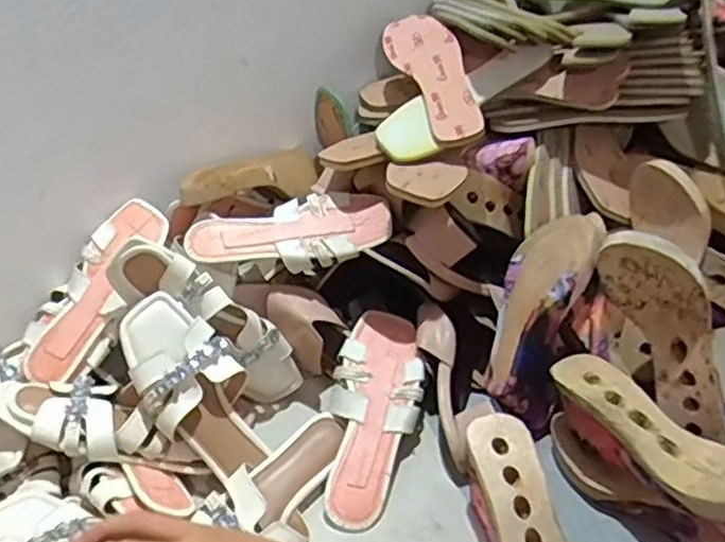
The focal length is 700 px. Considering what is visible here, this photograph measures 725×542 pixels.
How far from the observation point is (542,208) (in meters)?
0.809

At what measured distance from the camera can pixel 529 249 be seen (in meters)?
0.748

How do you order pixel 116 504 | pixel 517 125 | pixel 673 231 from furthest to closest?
1. pixel 517 125
2. pixel 673 231
3. pixel 116 504

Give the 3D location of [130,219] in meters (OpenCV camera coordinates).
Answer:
(-0.271, -0.061, 0.799)

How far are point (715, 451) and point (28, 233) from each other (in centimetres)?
70.9

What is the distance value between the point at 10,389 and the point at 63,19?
38.1 cm

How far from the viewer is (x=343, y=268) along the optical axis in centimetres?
87.3

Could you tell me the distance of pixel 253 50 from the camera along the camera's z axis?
825 mm

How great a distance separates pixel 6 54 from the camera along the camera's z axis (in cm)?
67.4

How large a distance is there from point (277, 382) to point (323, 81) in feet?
1.323

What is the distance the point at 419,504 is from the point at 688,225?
0.407 metres

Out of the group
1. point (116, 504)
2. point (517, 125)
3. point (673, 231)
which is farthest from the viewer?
point (517, 125)

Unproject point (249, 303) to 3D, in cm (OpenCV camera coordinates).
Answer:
(-12.8, 3.7, 78.9)

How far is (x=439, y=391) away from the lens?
2.484ft

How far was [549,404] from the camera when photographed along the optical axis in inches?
29.37

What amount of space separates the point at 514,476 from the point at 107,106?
1.869 ft

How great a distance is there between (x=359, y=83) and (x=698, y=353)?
54.3cm

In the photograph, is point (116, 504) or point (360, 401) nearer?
point (116, 504)

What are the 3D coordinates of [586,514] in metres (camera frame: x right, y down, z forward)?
(0.210, 0.230, 0.680)

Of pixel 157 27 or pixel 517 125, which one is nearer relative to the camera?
pixel 157 27

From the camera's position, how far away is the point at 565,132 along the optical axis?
0.881 meters

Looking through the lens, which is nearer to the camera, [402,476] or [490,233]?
[402,476]

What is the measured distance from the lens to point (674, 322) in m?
0.713
